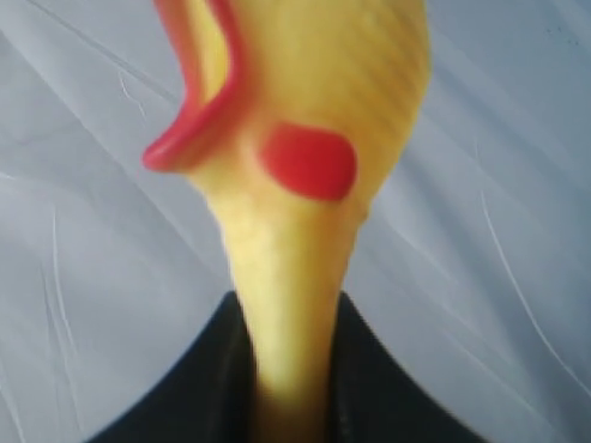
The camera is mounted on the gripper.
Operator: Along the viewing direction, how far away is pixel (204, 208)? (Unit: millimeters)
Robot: Around 708 mm
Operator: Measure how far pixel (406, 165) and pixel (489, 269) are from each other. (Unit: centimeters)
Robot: Around 20 cm
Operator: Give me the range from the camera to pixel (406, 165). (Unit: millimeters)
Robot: Around 924 mm
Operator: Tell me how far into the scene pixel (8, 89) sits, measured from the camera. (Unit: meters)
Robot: Around 0.66 m
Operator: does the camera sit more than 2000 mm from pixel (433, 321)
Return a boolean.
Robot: False
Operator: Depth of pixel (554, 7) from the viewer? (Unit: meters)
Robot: Around 1.47 m
